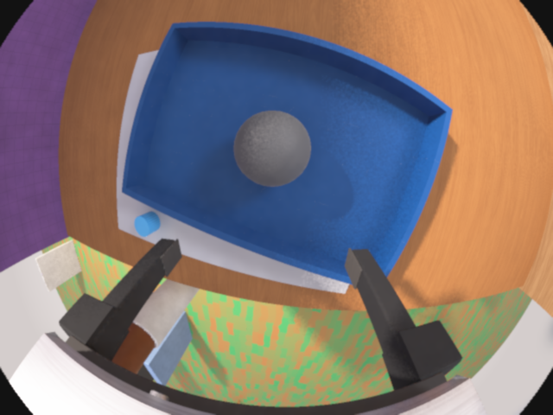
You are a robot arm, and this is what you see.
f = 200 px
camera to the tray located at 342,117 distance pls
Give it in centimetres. 17.7 centimetres
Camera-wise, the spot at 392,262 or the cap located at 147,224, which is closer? The spot at 392,262
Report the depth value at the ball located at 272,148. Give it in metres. 0.131 metres
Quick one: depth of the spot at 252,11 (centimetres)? 15.5 centimetres
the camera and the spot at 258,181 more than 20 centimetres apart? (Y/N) N
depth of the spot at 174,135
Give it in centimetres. 19.9 centimetres
